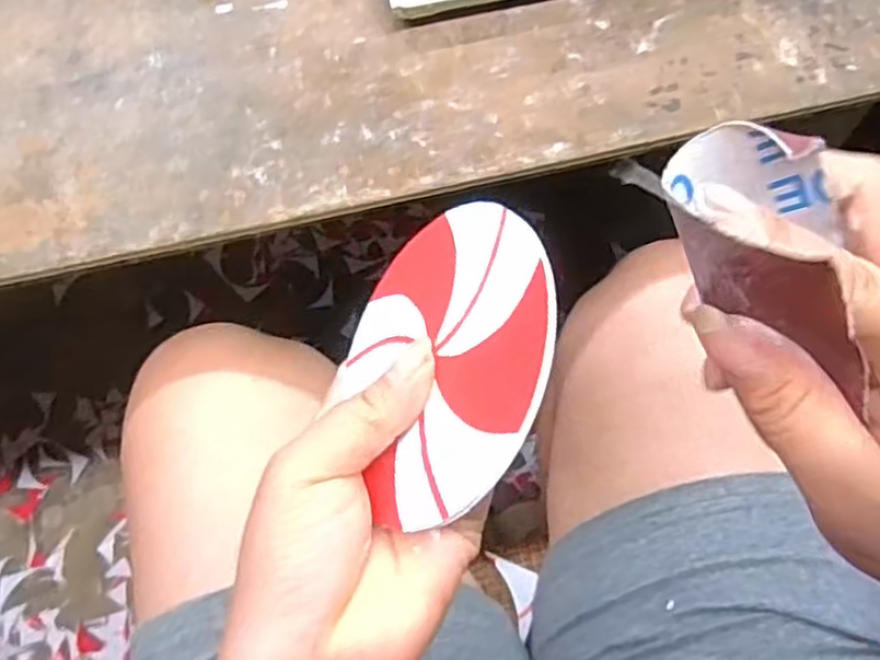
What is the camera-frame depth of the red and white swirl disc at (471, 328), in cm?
24.1
